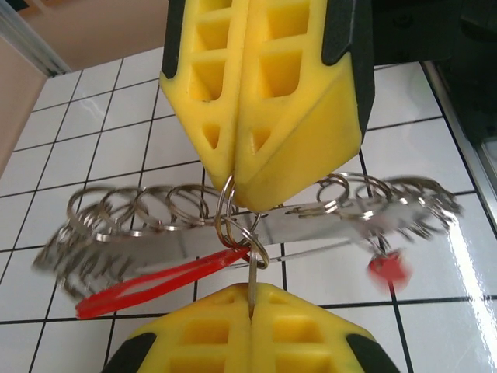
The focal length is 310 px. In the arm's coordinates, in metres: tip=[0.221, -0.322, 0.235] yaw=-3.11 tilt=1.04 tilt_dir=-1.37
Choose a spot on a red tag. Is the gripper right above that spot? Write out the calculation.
Red tag: at (399, 275)
Spot straight below the gripper: (321, 351)
Error right in the picture ≈ 0.080 m
Error up in the picture ≈ 0.062 m
Picture right, in the arm's axes = (cos(yaw), sin(yaw)) = (cos(-3.11), sin(-3.11)) = (-1.000, -0.032)
Picture up, in the arm's axes = (-sin(yaw), cos(yaw)) = (0.032, -1.000)
Move = error right × picture right + error up × picture up = 0.080 × (-1.000, -0.032) + 0.062 × (0.032, -1.000) = (-0.078, -0.065) m
New position = tip + move = (0.221, -0.322) + (-0.078, -0.065) = (0.143, -0.387) m
Length of the move = √((-0.078)² + (-0.065)²) = 0.102 m
Lined up (within 0.02 m)? 0.102 ≥ 0.02, so no
